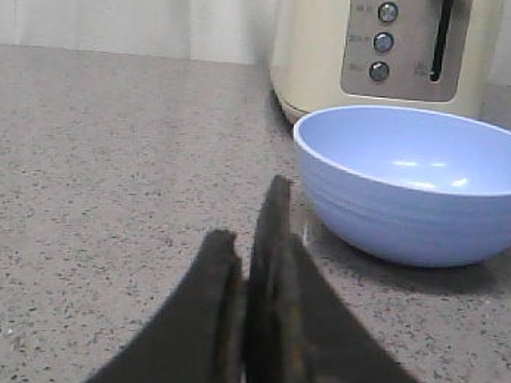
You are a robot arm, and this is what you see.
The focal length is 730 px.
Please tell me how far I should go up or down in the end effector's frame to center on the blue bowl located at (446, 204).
7.3 cm down.

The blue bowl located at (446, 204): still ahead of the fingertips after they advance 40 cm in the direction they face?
No.

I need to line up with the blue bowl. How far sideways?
8.5 cm right.

